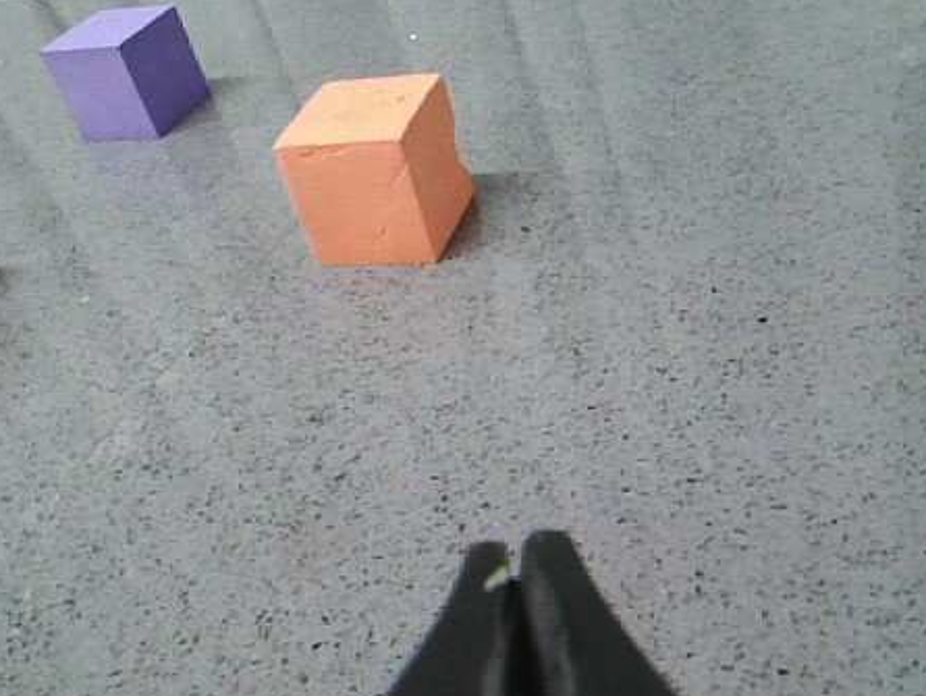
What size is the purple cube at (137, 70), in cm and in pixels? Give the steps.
Physical size ≈ 8.3 cm
Opposite edges: (69, 104), (190, 44)
Size in pixels = √((190 − 69)² + (104 − 44)²) = 135 px
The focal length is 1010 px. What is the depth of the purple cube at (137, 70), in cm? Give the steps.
Depth = focal length × physical size / size in pixels = 1010 × 8.3 / 135 = 62.1 cm
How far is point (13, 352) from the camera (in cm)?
47.0
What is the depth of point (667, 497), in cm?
30.6
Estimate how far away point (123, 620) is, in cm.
32.0
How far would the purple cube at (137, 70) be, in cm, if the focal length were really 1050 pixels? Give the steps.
Depth = focal length × physical size / size in pixels = 1050 × 8.3 / 135 = 64.6 cm
